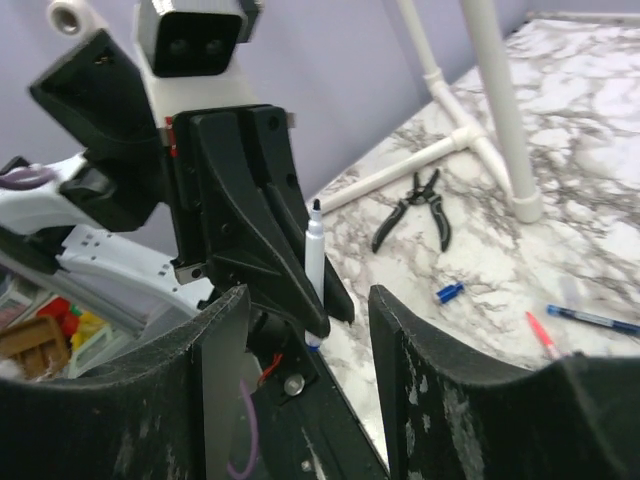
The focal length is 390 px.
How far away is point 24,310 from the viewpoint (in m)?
2.056

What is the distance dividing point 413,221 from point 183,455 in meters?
0.554

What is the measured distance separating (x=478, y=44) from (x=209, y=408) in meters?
0.364

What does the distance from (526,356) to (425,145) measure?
0.413 metres

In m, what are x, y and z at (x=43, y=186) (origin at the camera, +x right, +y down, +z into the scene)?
(-0.256, -0.052, 0.355)

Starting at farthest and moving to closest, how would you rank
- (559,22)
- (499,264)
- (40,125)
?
1. (559,22)
2. (40,125)
3. (499,264)

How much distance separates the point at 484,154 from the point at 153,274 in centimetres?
49.2

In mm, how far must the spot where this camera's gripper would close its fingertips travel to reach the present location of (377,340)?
37

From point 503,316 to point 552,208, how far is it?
163 millimetres

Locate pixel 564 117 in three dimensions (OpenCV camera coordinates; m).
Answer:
(0.360, -0.187, 0.579)

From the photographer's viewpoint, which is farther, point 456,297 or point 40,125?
point 40,125

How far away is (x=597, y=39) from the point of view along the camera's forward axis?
646 mm

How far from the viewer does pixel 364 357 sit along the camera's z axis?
0.503m

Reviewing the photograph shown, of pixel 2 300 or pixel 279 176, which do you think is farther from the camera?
pixel 2 300

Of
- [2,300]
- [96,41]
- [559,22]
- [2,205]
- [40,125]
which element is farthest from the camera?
[2,300]

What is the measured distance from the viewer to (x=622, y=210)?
17.75 inches

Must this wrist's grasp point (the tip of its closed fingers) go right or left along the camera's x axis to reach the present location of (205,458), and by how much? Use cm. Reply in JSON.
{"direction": "left", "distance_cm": 2.2}

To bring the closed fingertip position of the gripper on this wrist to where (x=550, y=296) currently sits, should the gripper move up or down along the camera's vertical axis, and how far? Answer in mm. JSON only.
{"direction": "down", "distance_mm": 40}

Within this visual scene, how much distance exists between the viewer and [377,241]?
23.77 inches

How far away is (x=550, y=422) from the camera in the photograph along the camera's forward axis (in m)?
0.035

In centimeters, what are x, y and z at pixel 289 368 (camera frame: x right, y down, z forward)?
(-4.7, 17.4, 54.2)

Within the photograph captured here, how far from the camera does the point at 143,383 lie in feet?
0.208

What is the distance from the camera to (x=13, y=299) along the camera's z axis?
2.011 m

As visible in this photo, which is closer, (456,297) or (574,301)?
(574,301)

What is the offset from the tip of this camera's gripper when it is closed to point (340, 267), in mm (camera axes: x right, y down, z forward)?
(33, 19, 473)

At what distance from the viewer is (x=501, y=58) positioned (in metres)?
0.348

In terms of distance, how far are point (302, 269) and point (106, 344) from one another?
78.7cm
